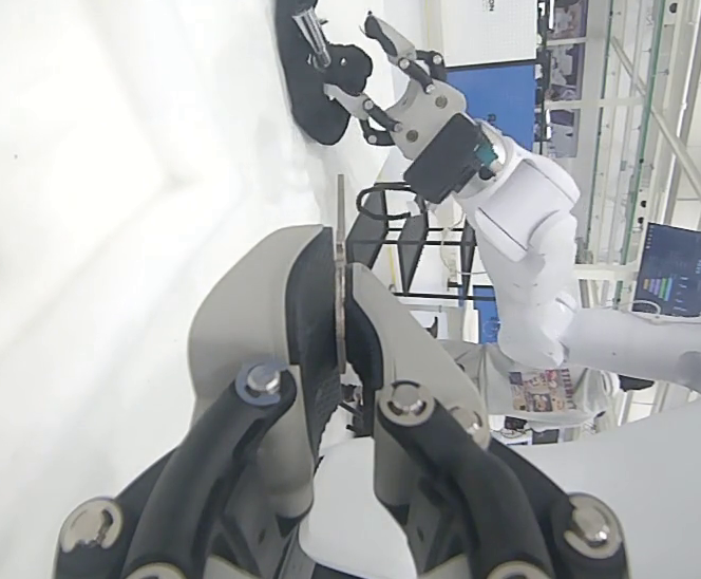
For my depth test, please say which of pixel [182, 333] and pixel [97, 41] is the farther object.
pixel [182, 333]

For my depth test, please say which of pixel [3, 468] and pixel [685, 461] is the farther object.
pixel [685, 461]

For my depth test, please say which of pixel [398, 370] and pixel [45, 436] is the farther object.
pixel [45, 436]

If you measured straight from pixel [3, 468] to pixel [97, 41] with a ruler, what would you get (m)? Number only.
0.192

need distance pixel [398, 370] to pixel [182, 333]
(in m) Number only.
0.237

